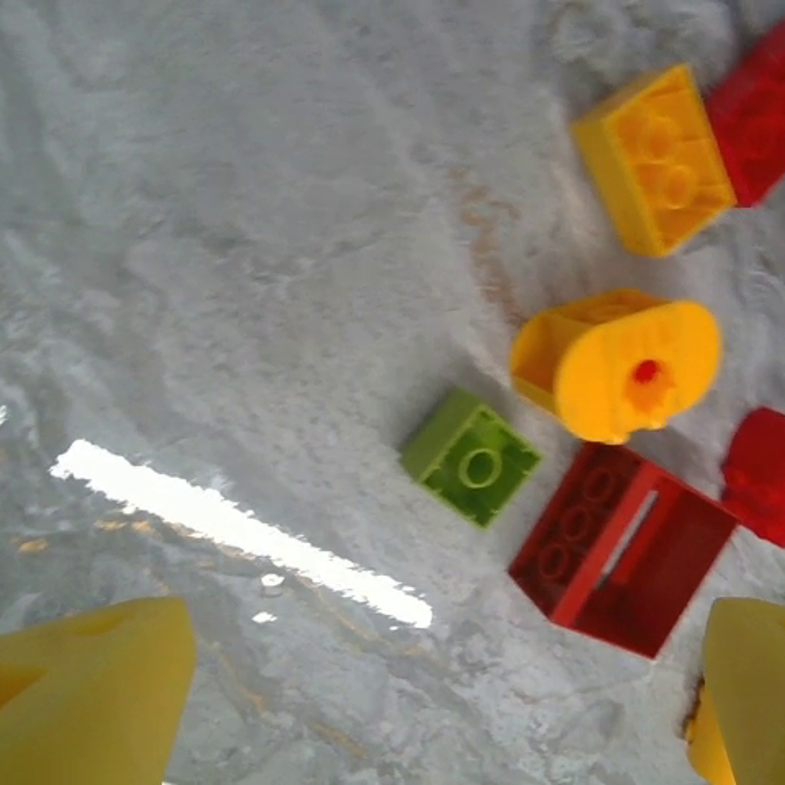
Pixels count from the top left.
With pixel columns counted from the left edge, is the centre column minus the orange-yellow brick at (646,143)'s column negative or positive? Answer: Negative
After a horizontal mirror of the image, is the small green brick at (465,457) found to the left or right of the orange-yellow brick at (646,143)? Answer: Right
